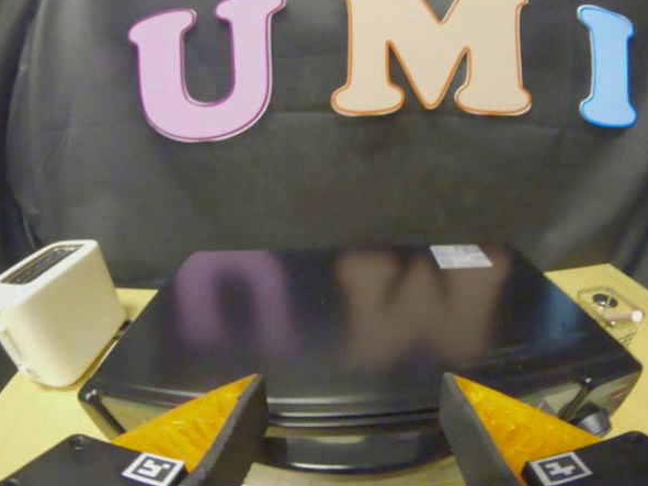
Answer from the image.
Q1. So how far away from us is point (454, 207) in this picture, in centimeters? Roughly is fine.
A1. 60 cm

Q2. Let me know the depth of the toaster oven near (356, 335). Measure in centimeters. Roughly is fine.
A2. 21 cm

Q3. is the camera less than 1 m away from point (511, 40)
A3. Yes

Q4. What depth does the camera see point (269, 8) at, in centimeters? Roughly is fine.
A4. 46 cm

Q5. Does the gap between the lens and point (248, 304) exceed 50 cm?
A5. No

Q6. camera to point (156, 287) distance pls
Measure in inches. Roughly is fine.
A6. 27 in

